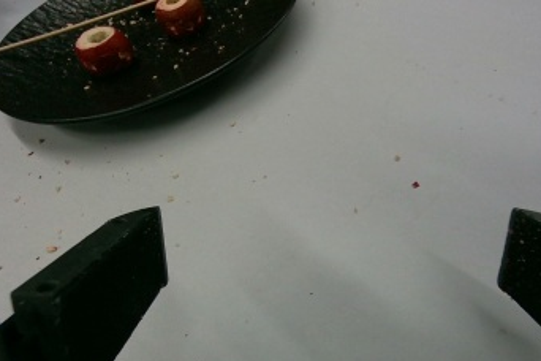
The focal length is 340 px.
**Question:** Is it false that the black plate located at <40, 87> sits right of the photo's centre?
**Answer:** yes

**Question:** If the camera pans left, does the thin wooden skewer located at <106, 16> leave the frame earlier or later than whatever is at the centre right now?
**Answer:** later

